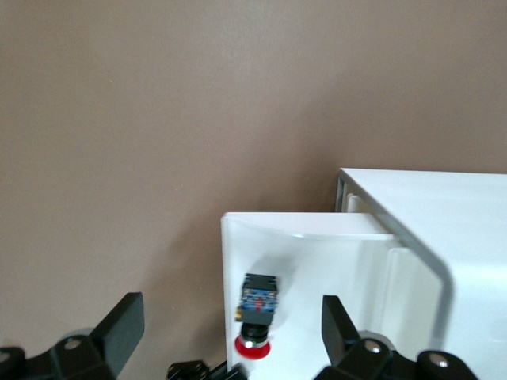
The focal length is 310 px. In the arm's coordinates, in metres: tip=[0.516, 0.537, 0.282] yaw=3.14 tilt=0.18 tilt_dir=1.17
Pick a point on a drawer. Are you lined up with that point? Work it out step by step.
Drawer: pixel (317, 265)
Where the gripper would land: (251, 218)
Gap right in the image ≈ 0.062 m
Gap up in the image ≈ -0.047 m
Image right, in the arm's axes = (cos(yaw), sin(yaw)) = (cos(3.14), sin(3.14)) = (-1.000, 0.002)
Image up, in the arm's axes = (-sin(yaw), cos(yaw)) = (-0.002, -1.000)
Move = gap right × image right + gap up × image up = 0.062 × (-1.000, 0.002) + (-0.047) × (-0.002, -1.000) = (-0.062, 0.047) m
Goal = tip + move = (0.516, 0.537) + (-0.062, 0.047) = (0.454, 0.584) m
Length of the move = √((-0.062)² + 0.047²) = 0.078 m
Lined up (within 0.02 m)? 0.078 ≥ 0.02, so no
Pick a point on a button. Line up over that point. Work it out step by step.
Button: pixel (255, 314)
Where the gripper would land: (251, 218)
Gap right in the image ≈ 0.004 m
Gap up in the image ≈ -0.089 m
Image right, in the arm's axes = (cos(yaw), sin(yaw)) = (cos(3.14), sin(3.14)) = (-1.000, 0.002)
Image up, in the arm's axes = (-sin(yaw), cos(yaw)) = (-0.002, -1.000)
Move = gap right × image right + gap up × image up = 0.004 × (-1.000, 0.002) + (-0.089) × (-0.002, -1.000) = (-0.004, 0.089) m
Goal = tip + move = (0.516, 0.537) + (-0.004, 0.089) = (0.512, 0.626) m
Length of the move = √((-0.004)² + 0.089²) = 0.089 m
Already lined up (within 0.02 m)? 0.089 ≥ 0.02, so no
